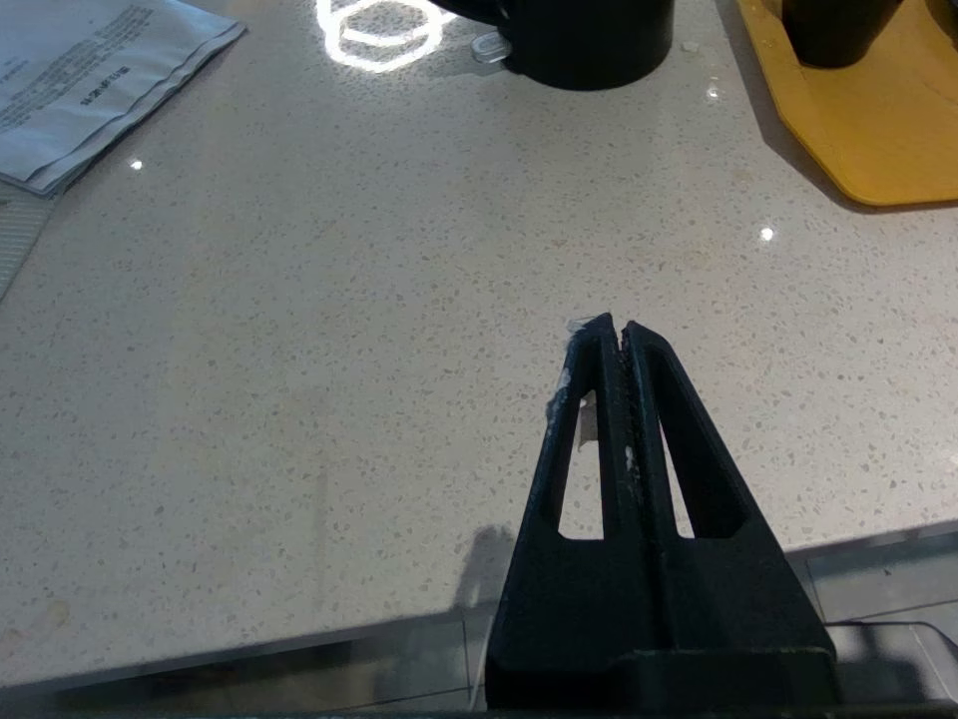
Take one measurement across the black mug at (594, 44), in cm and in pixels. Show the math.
True span ≈ 15.1 cm
Endpoints: (475, 44), (671, 44)
Apparent span = 671 - 475 = 196 px
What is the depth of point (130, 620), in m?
0.313
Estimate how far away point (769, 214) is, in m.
0.427
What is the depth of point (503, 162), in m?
0.452
